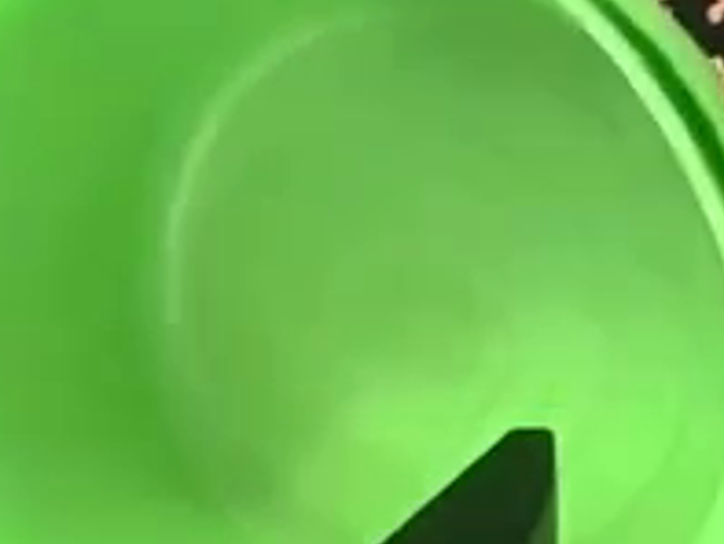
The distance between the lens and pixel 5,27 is 153 millimeters.
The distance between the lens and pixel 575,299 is 160 millimeters.
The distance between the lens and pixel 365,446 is 176 millimeters.
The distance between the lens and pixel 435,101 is 161 millimeters.
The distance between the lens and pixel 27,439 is 172 millimeters.
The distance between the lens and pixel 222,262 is 180 millimeters.
